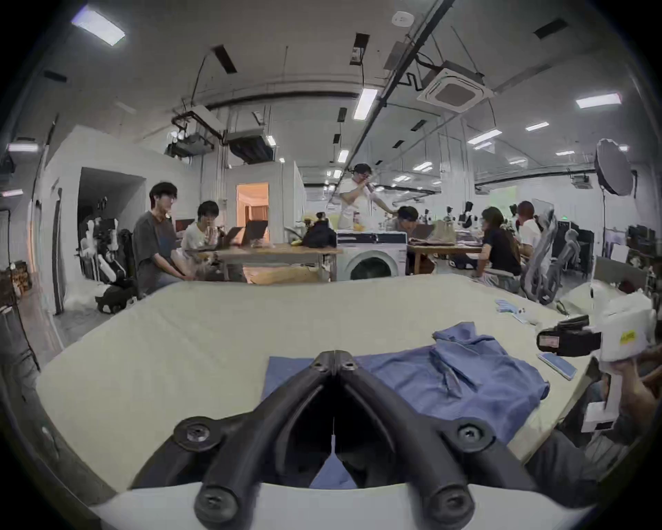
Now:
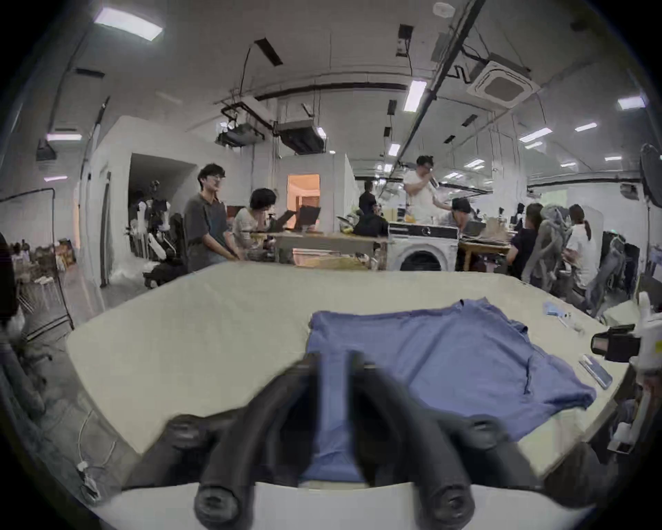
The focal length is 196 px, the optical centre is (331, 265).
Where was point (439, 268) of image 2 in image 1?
[389, 273]
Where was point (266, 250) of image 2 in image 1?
[215, 267]
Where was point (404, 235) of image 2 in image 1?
[353, 243]
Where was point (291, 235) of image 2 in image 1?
[239, 252]
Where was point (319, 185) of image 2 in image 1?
[268, 193]
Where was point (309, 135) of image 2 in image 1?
[259, 144]
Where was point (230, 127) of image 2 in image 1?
[179, 137]
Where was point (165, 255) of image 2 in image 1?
[115, 276]
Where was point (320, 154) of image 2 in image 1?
[269, 162]
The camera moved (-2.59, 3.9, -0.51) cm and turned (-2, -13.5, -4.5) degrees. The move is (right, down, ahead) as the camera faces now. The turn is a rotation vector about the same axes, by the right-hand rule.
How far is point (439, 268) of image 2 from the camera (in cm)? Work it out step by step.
In image 1: (389, 273)
Lens distortion: too large to triangulate
Estimated depth ≈ 143.4 cm
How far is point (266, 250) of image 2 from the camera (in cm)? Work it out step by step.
In image 1: (215, 267)
Lens distortion: too large to triangulate
Estimated depth ≈ 165.5 cm
